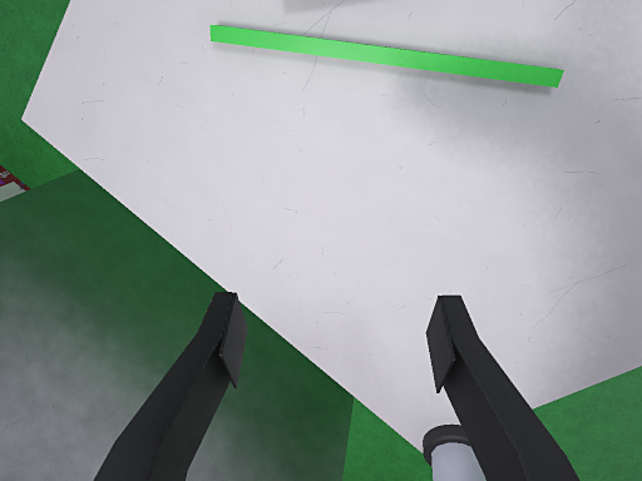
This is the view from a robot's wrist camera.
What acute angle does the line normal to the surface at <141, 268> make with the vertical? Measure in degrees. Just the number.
90
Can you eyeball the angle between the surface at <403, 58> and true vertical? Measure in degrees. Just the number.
90
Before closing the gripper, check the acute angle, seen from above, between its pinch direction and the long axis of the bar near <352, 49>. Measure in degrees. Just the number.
7
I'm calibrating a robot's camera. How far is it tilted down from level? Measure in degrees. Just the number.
59
